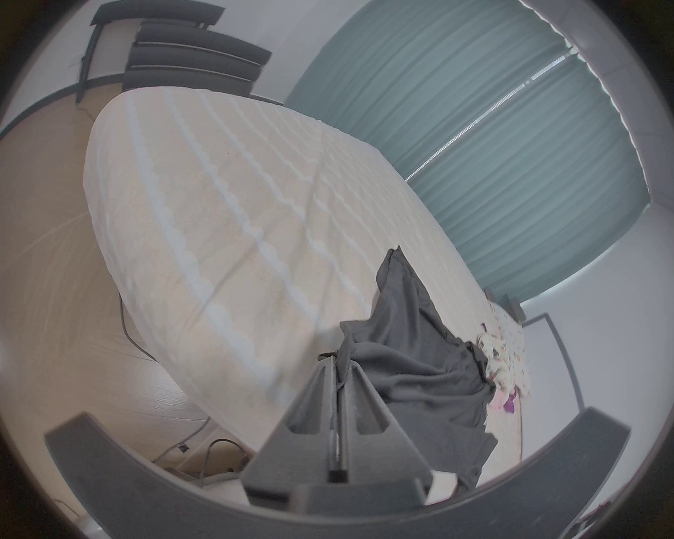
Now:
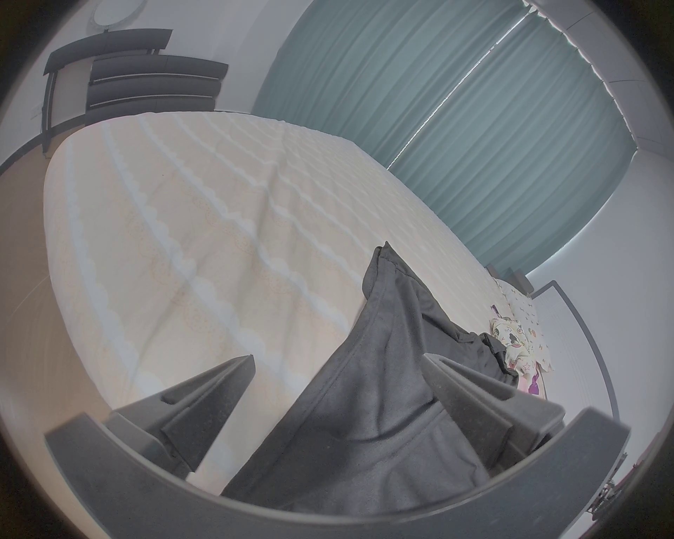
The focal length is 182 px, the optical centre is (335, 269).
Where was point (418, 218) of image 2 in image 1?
[427, 231]
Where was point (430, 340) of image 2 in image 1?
[423, 331]
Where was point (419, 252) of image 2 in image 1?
[423, 261]
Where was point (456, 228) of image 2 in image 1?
[461, 248]
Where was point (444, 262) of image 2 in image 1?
[444, 274]
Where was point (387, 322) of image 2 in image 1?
[393, 305]
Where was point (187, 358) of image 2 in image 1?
[253, 297]
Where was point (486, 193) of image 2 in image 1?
[496, 220]
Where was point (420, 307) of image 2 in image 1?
[419, 303]
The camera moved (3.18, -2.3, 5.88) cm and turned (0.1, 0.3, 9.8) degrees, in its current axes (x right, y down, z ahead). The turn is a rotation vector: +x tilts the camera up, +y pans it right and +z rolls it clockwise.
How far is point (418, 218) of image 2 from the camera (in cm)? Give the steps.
Same point in image 1: (427, 231)
Lens distortion: too large to triangulate
Estimated depth: about 69.7 cm
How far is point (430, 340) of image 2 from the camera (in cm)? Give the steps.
Same point in image 1: (423, 331)
Lens distortion: too large to triangulate
Estimated depth: about 24.5 cm
